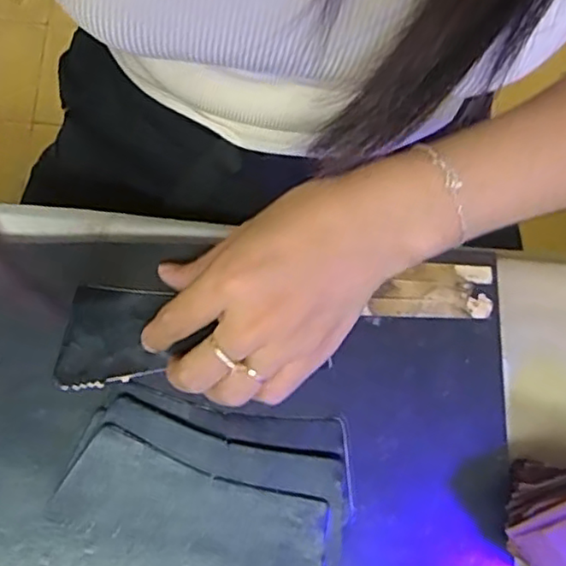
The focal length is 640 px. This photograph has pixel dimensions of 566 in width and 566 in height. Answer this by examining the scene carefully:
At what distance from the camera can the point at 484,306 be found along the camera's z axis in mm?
366

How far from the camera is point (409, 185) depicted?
0.296m

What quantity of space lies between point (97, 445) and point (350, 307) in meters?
0.147

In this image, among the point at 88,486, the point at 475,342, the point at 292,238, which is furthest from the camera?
the point at 475,342

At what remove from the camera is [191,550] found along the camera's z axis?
1.063 ft

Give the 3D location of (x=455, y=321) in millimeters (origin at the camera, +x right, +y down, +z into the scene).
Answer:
(96, 21, 361)

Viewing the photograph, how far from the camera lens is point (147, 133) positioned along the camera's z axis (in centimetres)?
43.6

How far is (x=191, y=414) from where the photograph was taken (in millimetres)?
336

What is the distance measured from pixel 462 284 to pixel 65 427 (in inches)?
9.11

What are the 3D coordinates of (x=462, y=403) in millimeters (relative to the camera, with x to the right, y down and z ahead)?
(98, 66, 354)

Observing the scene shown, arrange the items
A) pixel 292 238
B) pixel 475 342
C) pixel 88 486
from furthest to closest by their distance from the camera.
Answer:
pixel 475 342 → pixel 88 486 → pixel 292 238

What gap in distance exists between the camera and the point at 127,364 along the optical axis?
337 mm

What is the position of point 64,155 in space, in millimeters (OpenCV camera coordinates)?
(-192, -112, 547)

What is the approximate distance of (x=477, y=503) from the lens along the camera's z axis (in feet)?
1.122

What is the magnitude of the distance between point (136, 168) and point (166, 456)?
0.223m

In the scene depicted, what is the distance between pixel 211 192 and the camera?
0.408 meters

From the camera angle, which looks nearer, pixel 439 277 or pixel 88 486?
pixel 88 486

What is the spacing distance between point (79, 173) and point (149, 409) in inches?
10.51

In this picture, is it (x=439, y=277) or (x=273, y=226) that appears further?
(x=439, y=277)

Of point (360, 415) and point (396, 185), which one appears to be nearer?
point (396, 185)

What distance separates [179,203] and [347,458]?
202mm

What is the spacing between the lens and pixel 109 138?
1.544ft
